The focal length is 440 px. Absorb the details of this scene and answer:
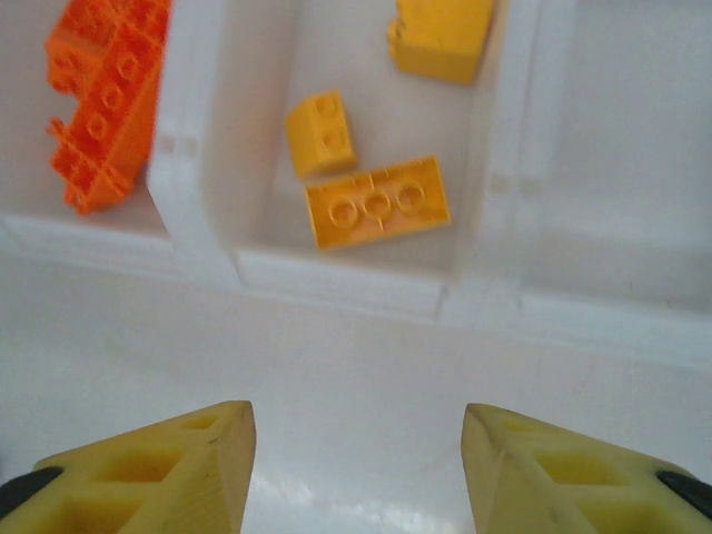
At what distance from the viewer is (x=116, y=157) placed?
20.9 centimetres

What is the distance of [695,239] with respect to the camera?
0.205 m

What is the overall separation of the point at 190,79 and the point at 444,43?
0.110 metres

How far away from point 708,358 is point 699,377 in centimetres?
4.0

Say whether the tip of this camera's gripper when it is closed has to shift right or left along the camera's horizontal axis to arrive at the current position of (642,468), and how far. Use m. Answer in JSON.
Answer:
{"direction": "right", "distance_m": 0.042}

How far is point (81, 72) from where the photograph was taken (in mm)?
215

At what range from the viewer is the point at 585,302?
0.567 feet

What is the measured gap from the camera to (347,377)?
232 millimetres

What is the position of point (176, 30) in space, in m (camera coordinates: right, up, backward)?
(-0.067, 0.089, -0.163)

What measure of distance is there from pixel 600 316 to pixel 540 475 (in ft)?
0.433

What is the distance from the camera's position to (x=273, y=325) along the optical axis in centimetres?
23.8

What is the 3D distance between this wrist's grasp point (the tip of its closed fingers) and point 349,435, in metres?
0.149

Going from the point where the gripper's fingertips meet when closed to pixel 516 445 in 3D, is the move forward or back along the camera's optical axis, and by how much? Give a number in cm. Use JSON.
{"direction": "back", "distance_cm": 2.3}

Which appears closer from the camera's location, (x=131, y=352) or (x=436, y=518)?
(x=436, y=518)

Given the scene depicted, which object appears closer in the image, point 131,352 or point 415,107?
point 415,107

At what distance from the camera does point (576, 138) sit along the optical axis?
0.700ft

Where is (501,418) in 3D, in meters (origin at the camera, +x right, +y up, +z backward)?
(0.028, -0.029, -0.082)

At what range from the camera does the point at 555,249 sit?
215 mm

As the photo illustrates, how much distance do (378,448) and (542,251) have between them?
132 millimetres

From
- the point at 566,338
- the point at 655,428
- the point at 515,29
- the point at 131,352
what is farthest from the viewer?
the point at 131,352

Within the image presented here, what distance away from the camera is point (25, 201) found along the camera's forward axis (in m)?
0.259

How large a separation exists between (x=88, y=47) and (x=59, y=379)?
18.5 cm

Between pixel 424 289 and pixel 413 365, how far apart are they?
62mm

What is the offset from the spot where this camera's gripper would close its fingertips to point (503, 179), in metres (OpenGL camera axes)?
(0.048, 0.063, -0.051)

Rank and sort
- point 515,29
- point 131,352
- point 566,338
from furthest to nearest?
point 131,352 > point 566,338 > point 515,29

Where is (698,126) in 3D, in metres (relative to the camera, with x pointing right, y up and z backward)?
(0.163, 0.067, -0.205)

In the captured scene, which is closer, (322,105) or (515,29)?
(515,29)
